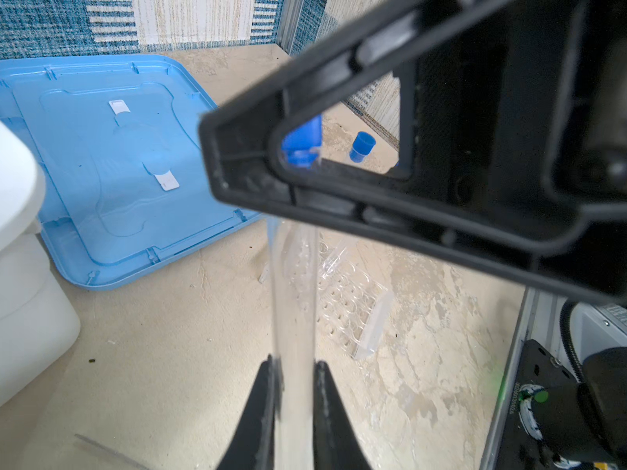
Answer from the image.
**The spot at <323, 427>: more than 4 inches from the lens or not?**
No

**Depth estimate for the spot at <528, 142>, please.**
Roughly 2.0 inches.

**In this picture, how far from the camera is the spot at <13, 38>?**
Maybe 13.1 inches.

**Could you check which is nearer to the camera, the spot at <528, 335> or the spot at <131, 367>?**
The spot at <131, 367> is nearer.

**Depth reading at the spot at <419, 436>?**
Roughly 10.8 inches.

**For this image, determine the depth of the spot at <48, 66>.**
The spot at <48, 66> sits about 12.9 inches away.

